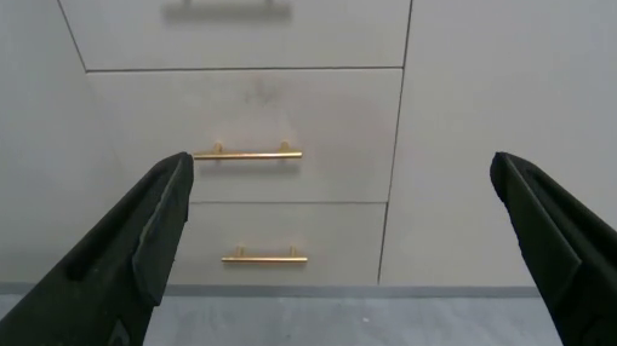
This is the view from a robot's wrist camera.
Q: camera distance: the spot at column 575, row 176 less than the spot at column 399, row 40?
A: No.
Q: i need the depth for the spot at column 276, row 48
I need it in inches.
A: I'd say 18.5 in.
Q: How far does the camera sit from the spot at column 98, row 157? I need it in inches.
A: The camera is 23.5 in from the spot at column 98, row 157.
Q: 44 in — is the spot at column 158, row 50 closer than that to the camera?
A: Yes.
